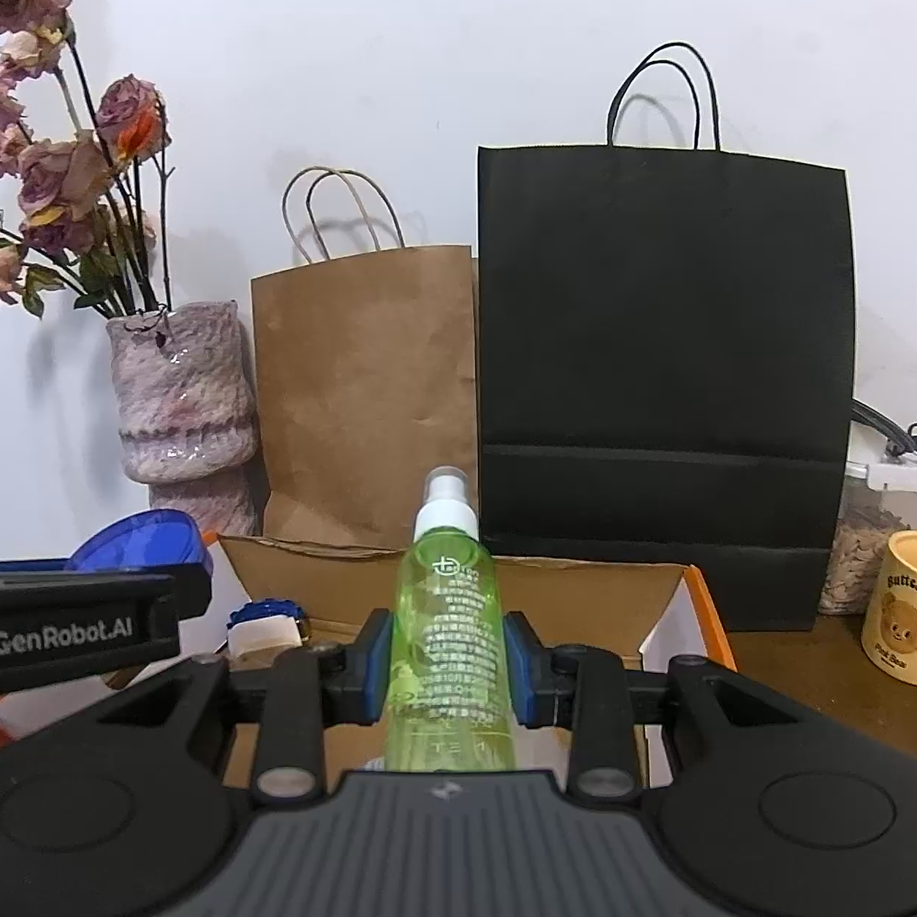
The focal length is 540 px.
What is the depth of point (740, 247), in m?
0.275
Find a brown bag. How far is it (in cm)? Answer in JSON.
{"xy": [364, 341], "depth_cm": 40.7}
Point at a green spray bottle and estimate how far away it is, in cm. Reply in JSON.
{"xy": [449, 707], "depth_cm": 10.7}
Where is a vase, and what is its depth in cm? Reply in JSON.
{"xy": [177, 367], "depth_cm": 39.4}
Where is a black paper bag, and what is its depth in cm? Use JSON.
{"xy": [668, 298], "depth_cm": 29.9}
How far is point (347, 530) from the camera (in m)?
0.446
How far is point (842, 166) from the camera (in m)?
0.311
